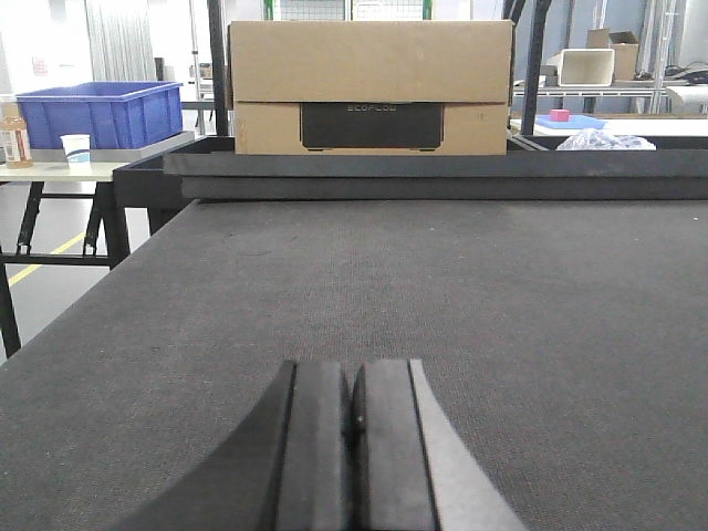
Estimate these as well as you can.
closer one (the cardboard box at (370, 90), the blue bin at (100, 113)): The cardboard box
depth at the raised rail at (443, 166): 909 millimetres
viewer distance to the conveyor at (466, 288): 567 millimetres
